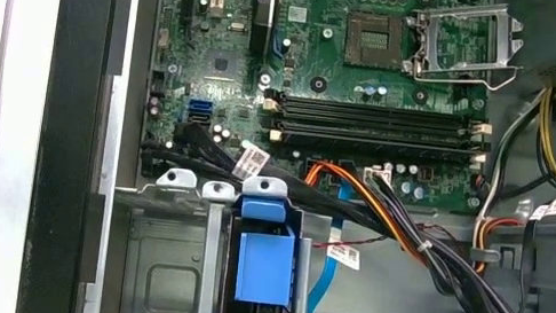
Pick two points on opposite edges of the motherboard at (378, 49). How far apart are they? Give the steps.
Real span ≈ 24.4 cm
Endpoints: (158, 21), (506, 66)
Apparent span = √((506 - 158)² + (66 - 21)²) = 351 px
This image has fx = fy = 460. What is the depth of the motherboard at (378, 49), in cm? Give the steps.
Distance = focal length × real span / apparent span = 460 × 24.4 / 351 = 32.0 cm
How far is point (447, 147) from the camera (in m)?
0.317
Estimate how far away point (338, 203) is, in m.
0.262
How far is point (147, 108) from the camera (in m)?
0.314
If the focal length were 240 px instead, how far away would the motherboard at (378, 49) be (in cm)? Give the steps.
Distance = focal length × real span / apparent span = 240 × 24.4 / 351 = 16.7 cm
